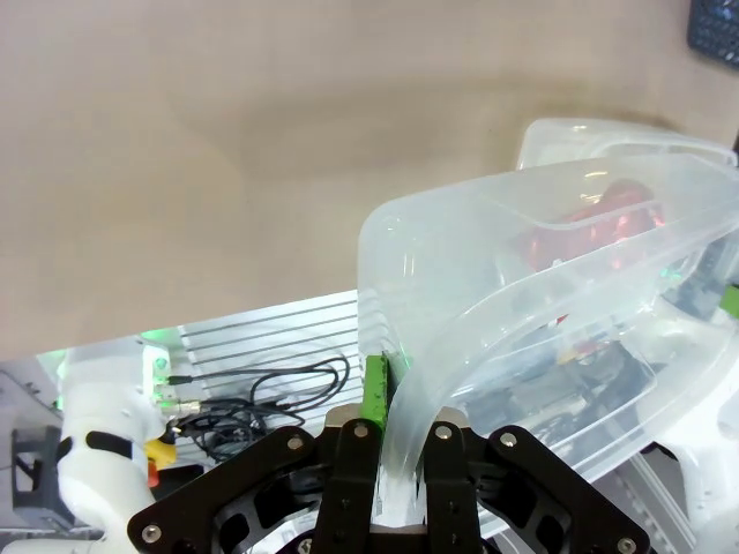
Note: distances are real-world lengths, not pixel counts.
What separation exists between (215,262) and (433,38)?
0.263m

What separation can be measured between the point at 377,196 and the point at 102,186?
24.0 cm

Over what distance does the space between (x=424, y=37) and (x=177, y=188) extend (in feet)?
0.749

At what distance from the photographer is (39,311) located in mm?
293

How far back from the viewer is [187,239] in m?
0.327

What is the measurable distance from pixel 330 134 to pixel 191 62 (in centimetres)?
12.8

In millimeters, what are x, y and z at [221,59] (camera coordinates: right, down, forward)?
(-98, -160, 255)

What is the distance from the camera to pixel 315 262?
398 millimetres

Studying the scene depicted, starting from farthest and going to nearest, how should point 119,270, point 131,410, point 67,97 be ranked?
1. point 131,410
2. point 119,270
3. point 67,97

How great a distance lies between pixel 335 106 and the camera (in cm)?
31.4

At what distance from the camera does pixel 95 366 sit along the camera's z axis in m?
0.462

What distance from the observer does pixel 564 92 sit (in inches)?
12.97

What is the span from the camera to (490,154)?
37.6cm

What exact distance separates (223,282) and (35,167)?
0.195 m

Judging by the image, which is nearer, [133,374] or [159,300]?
[159,300]

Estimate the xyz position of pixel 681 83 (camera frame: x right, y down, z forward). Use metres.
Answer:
(0.377, -0.238, 0.345)

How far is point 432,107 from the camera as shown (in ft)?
1.105

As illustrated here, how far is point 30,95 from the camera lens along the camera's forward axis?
201 millimetres

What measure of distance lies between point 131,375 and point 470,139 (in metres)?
0.497

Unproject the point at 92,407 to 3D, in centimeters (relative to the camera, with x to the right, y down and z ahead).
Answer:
(-33.0, 15.1, 42.9)

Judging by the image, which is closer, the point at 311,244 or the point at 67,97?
the point at 67,97

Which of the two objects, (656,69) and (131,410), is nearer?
(656,69)

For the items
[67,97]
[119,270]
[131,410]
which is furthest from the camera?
[131,410]
